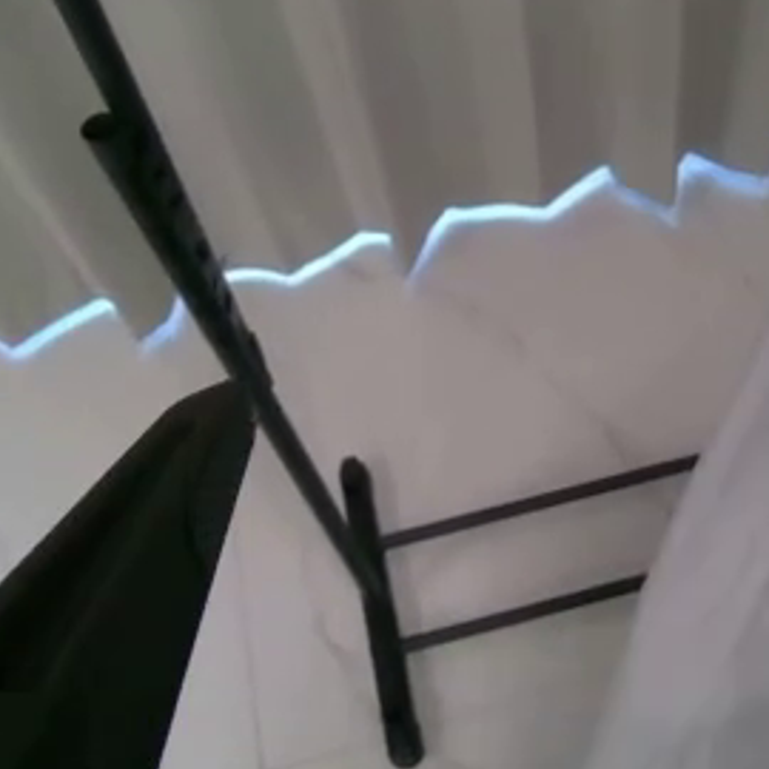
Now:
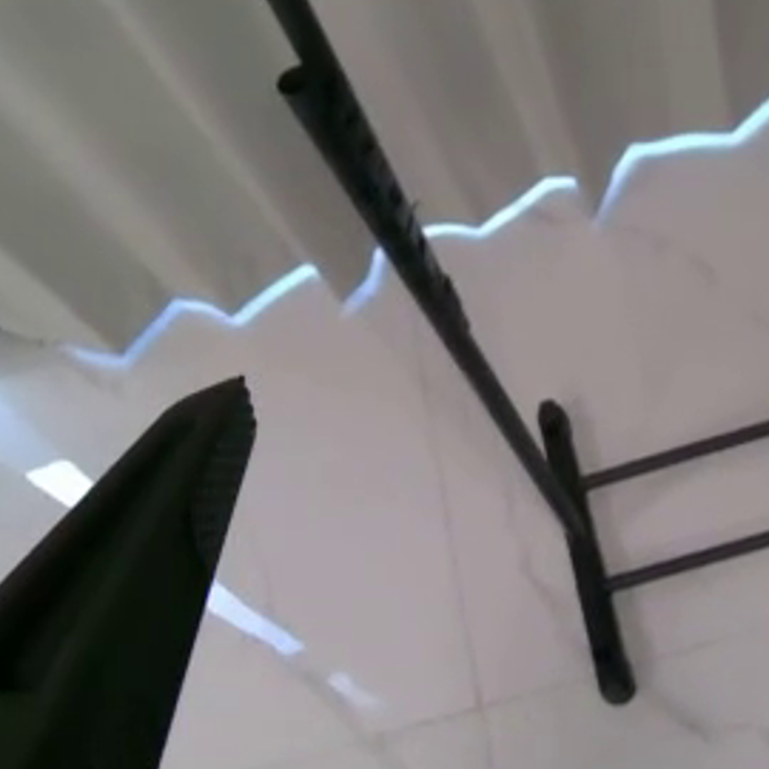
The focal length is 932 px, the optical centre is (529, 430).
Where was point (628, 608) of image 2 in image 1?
[420, 670]
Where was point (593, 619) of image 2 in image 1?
[385, 681]
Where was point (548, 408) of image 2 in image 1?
[350, 465]
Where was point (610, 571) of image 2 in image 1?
[405, 632]
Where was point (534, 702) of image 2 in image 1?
[319, 768]
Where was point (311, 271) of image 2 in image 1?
[107, 307]
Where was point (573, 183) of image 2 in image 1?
[388, 240]
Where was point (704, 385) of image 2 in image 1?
[506, 450]
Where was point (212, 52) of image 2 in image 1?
[10, 70]
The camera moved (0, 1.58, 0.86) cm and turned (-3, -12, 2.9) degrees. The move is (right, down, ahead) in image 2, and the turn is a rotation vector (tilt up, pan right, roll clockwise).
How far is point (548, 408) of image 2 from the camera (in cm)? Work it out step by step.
In image 1: (350, 465)
Lens distortion: small
With the camera's turn undone = (350, 465) rotated by (3, 12, -2.9) degrees = (548, 420)
Disparity in y = 420 - 408 = 12 px
Pixels from centre = 420 - 430 = -10 px
Depth = (focal length * move down - pixels from centre * move ahead) / disparity = (932 * 1.58 - (-10) * 0.86) / 12 = (1472.56 - (-8.6)) / 12 = 1481.16 / 12 = 123.4 cm
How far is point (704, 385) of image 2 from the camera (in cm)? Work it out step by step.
In image 1: (506, 450)
Lens distortion: small
With the camera's turn undone = (506, 450) rotated by (3, 12, -2.9) degrees = (703, 397)
Disparity in y = 397 - 385 = 12 px
Pixels from centre = 397 - 430 = -33 px
Depth = (focal length * move down - pixels from centre * move ahead) / disparity = (932 * 1.58 - (-33) * 0.86) / 12 = (1472.56 - (-28.38)) / 12 = 1500.94 / 12 = 125.1 cm
